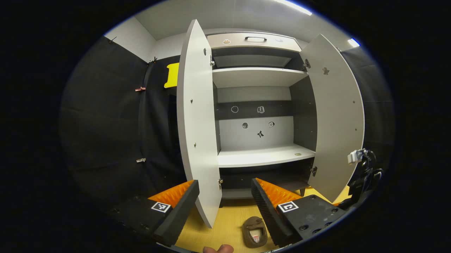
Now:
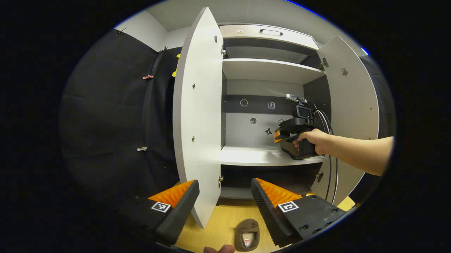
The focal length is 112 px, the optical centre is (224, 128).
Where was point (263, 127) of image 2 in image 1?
[254, 130]
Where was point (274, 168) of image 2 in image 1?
[269, 167]
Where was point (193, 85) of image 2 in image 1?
[191, 100]
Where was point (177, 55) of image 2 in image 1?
[167, 66]
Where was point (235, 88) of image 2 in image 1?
[225, 96]
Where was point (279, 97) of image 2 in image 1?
[267, 100]
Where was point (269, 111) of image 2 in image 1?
[258, 115]
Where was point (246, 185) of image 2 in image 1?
[246, 186]
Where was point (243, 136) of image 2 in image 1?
[237, 141]
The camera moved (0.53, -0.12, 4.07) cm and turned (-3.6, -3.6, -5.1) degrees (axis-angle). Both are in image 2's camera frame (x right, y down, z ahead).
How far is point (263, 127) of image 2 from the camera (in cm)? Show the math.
In image 1: (254, 130)
Lens distortion: small
With the camera's turn undone = (254, 130) rotated by (3.6, 3.6, 5.1) degrees = (262, 126)
Shift in x = 262 - 263 = -1 px, too small to triangulate
Depth ≈ 64.0 cm
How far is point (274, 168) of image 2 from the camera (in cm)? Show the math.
In image 1: (269, 167)
Lens distortion: too large to triangulate
Depth ≈ 62.7 cm
